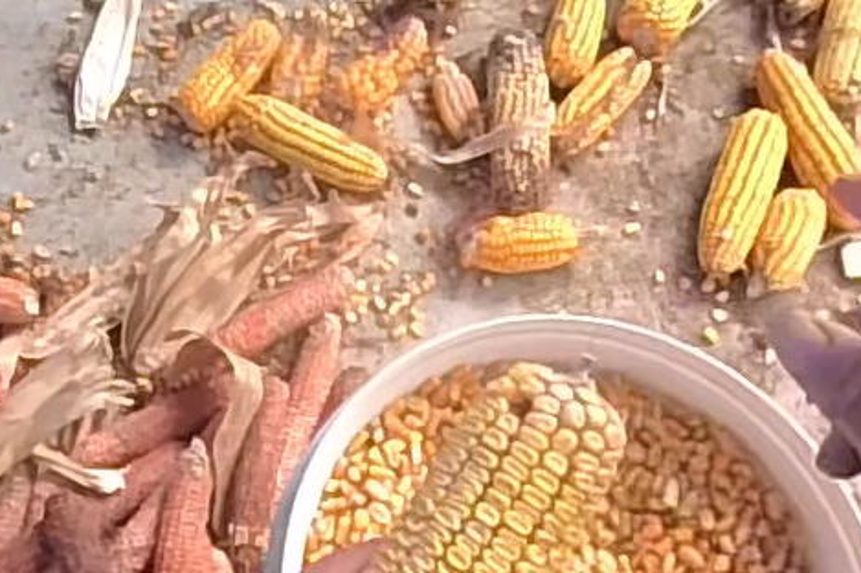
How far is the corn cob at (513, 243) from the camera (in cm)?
81.1
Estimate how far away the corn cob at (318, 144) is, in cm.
85.5
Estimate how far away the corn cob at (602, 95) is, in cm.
88.7
